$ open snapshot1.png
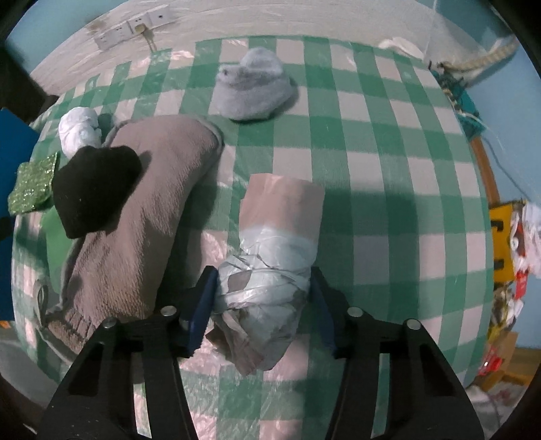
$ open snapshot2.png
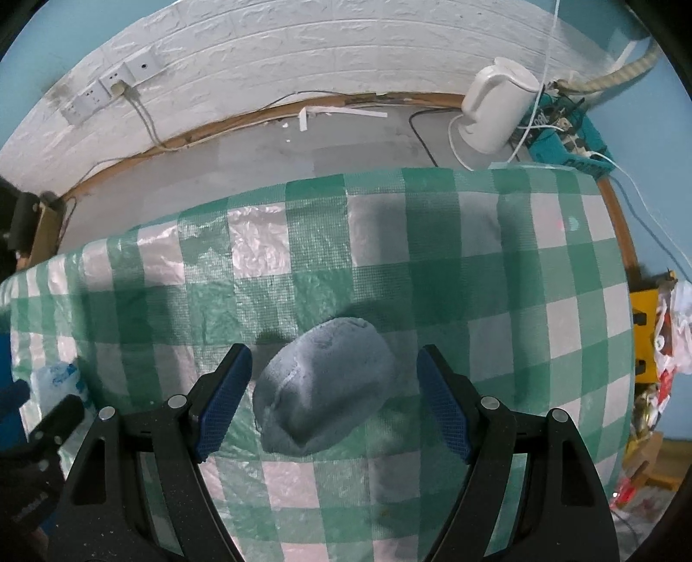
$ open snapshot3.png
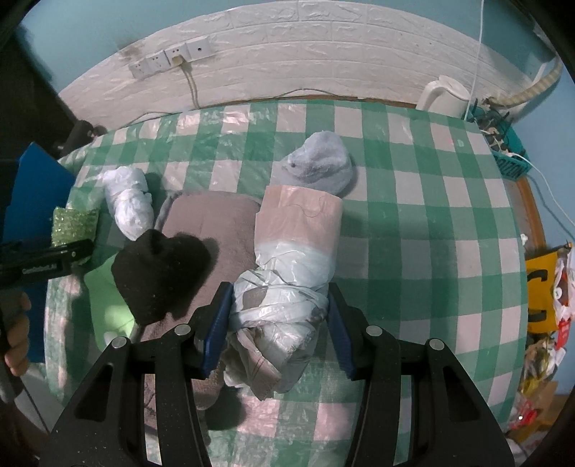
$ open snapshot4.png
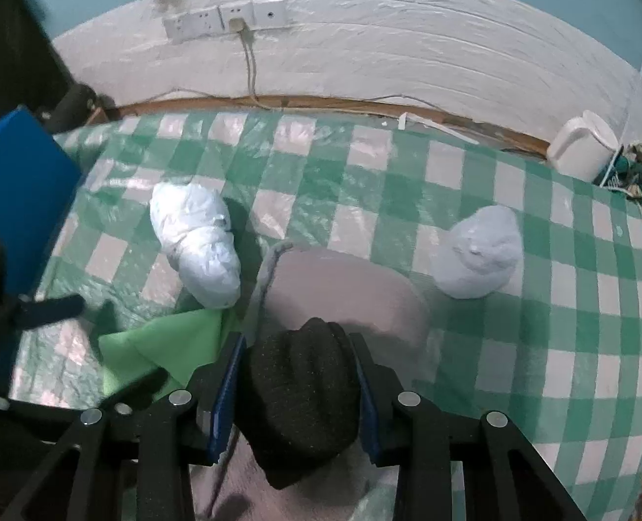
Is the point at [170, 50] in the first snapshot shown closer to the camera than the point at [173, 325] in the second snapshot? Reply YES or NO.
NO
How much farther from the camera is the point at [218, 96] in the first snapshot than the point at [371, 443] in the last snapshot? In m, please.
0.076 metres
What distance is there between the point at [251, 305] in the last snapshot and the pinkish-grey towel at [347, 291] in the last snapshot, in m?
0.059 metres
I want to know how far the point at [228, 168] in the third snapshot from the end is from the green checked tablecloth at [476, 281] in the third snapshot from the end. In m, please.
0.634 metres
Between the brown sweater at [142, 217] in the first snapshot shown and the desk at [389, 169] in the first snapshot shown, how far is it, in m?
0.187 metres
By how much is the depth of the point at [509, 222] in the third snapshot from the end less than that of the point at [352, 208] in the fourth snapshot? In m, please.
0.083 metres
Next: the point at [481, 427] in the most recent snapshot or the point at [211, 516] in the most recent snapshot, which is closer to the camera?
the point at [481, 427] in the most recent snapshot
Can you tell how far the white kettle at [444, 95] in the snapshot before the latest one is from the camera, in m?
0.427 metres
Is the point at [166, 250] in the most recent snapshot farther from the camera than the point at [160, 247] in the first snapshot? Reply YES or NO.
YES
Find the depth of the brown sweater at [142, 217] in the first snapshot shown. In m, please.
0.106 metres
